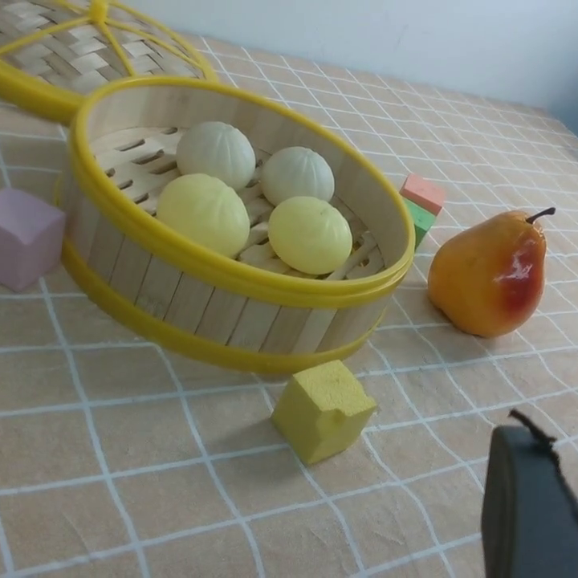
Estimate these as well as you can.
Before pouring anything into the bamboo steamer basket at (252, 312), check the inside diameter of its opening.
21 centimetres.

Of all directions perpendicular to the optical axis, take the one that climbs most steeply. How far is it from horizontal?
56°.

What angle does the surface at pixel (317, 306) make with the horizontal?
89°.

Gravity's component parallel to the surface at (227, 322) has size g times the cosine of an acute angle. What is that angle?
1°.

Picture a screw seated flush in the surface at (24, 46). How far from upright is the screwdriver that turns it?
14°.

